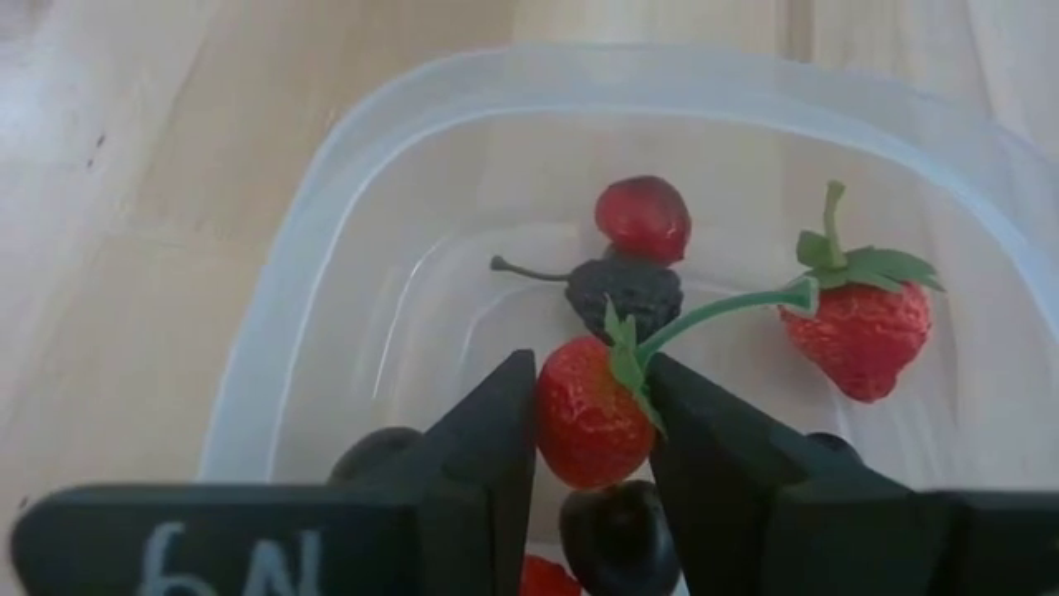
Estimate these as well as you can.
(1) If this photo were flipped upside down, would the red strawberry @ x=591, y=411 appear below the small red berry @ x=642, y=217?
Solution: no
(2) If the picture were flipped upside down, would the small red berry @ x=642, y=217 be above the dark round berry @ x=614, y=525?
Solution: no
